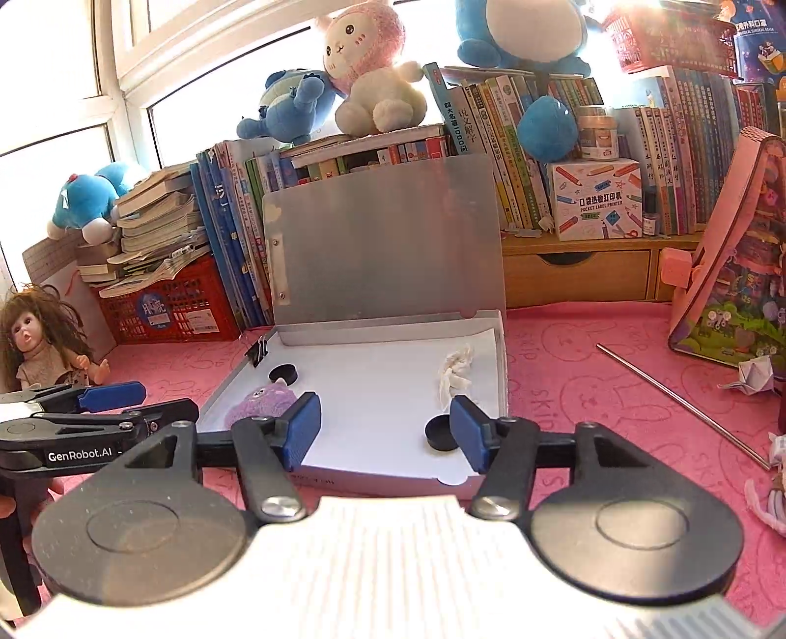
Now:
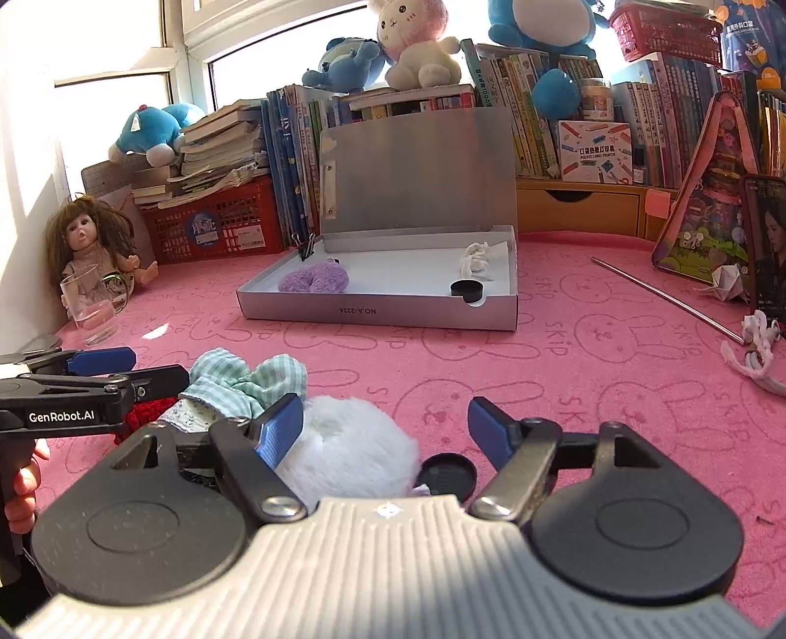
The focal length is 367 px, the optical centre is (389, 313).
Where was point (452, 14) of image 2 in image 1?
[409, 31]
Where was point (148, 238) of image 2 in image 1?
[102, 316]
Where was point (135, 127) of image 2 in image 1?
[65, 204]
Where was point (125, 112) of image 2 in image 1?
[63, 177]
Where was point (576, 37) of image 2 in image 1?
[567, 49]
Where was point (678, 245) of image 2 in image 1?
[700, 324]
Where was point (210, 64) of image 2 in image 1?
[149, 109]
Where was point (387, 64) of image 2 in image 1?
[338, 98]
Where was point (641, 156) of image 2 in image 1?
[653, 200]
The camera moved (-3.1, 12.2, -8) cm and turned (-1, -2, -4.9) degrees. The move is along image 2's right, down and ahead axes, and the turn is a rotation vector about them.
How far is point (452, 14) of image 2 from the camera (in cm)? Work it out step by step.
Same point in image 1: (409, 31)
Lens distortion: too large to triangulate
Depth ~ 49.8 cm
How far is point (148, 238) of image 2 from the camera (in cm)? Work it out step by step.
Same point in image 1: (102, 316)
Lens distortion: too large to triangulate
Depth ~ 72.0 cm
